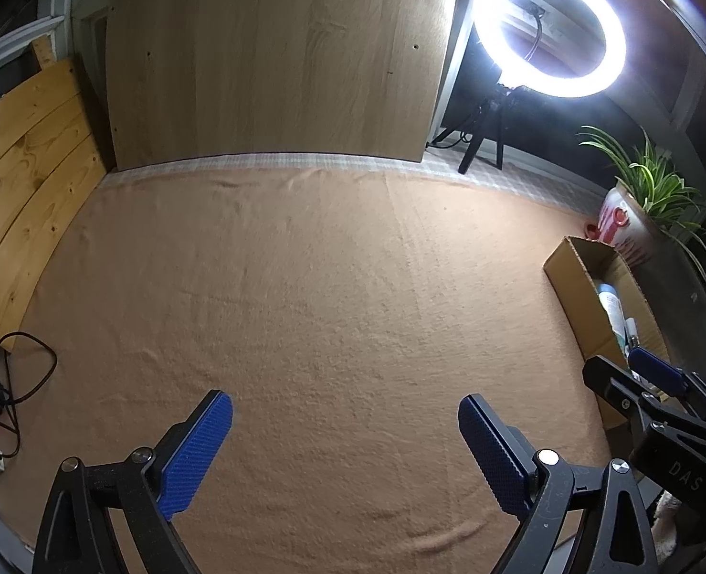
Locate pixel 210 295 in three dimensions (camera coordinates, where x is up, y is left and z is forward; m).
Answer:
(-0.006, 0.140, 0.265)

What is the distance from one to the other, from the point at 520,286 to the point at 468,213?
0.453 feet

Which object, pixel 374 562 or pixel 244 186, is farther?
pixel 244 186

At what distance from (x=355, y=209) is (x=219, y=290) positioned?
19.5cm

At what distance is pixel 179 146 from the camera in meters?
0.39

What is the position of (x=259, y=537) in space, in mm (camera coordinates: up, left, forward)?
(-180, 67, 148)

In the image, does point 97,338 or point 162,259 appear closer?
point 97,338

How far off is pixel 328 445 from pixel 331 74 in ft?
1.56

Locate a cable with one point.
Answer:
(25, 365)

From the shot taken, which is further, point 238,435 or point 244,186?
point 244,186

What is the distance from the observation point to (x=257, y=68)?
336mm

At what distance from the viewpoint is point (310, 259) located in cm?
30.9

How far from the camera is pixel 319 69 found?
13.99 inches

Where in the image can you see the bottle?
[611,303]

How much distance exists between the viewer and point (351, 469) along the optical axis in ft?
0.63

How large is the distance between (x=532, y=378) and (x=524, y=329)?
6.1cm

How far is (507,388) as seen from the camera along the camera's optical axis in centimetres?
25.1

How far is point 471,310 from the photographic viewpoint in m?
0.30

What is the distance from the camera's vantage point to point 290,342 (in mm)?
250
